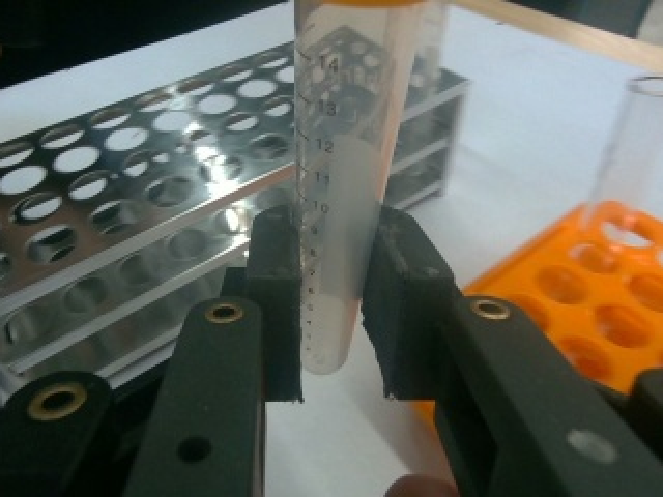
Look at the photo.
I need to know if the steel rack at <67, 195> is closer than 14 in to the camera. -> yes
Do you think the point at <214, 477> or the point at <417, 446> is closer to the camera? Answer in a sentence. -> In the comparison between the point at <214, 477> and the point at <417, 446>, the closer to the camera is the point at <214, 477>.
camera to the point at <56, 280> distance pls
[inches] Answer in a sentence. -> The image puts the point at <56, 280> at a depth of 5.8 in.
From this vantage point, how far off is the point at <289, 295>? [inches] Answer in a sentence. -> Measured from the camera, the point at <289, 295> is 3.0 in away.
Based on this photo, what's the distance between the steel rack at <67, 195> and the point at <214, 477>? [inches] Answer in a sentence. -> The distance from the steel rack at <67, 195> to the point at <214, 477> is 6.5 in.
Is the point at <523, 351> less than 4.6 in from the camera? -> yes
